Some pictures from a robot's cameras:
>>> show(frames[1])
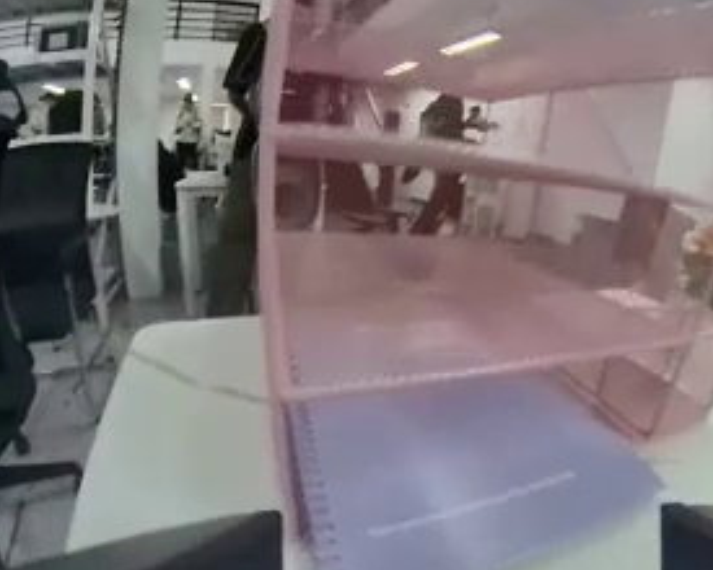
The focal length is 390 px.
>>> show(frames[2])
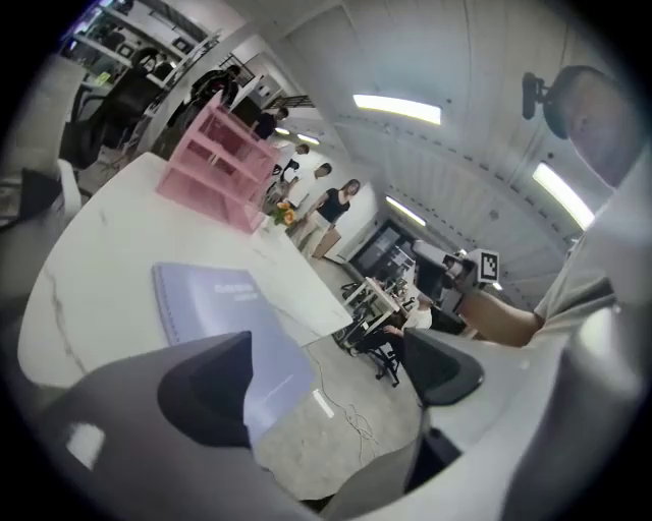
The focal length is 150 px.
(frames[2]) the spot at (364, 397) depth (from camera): 119.9 centimetres
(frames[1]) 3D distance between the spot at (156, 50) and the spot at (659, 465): 303.0 centimetres
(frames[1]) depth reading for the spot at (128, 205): 255.3 centimetres
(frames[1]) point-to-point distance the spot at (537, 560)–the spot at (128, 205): 296.0 centimetres
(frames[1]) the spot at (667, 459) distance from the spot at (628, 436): 3.1 centimetres
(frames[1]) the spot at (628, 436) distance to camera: 20.4 centimetres
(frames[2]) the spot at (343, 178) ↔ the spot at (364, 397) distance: 431.6 centimetres
